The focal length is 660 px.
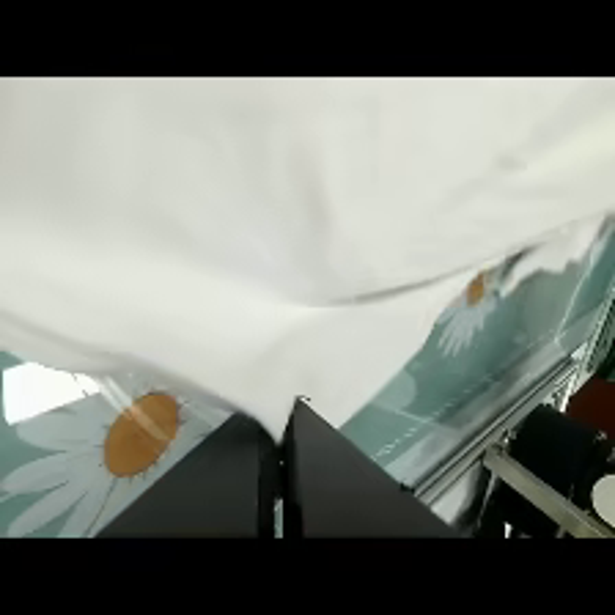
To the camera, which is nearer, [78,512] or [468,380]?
[78,512]

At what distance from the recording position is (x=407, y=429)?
19.34 inches

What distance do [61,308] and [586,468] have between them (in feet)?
1.985

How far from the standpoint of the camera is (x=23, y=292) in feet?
0.621

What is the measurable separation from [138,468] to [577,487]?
525 millimetres

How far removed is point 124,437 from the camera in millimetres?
256

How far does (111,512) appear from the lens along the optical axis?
0.269m

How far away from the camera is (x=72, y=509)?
0.831ft

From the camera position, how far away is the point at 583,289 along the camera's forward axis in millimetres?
755

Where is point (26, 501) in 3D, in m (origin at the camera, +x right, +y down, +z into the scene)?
(-0.092, 0.065, 0.233)

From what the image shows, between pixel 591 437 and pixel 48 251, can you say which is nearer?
pixel 48 251

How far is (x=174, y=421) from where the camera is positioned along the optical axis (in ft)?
0.903

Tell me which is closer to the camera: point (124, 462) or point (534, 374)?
point (124, 462)

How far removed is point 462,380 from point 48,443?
0.392 m

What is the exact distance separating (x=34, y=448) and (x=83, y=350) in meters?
0.043

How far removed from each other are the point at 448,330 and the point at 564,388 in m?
0.450

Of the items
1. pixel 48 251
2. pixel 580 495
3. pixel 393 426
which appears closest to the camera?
pixel 48 251

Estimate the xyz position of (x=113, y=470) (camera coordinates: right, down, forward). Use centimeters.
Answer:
(-6.8, 6.0, 25.9)

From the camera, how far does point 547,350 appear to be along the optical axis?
0.740 meters

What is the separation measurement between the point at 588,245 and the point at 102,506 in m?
0.592

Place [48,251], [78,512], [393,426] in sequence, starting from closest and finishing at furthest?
[48,251] < [78,512] < [393,426]

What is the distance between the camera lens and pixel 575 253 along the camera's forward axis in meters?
0.655

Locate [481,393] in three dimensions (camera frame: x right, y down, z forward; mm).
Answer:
(180, 70, 608)
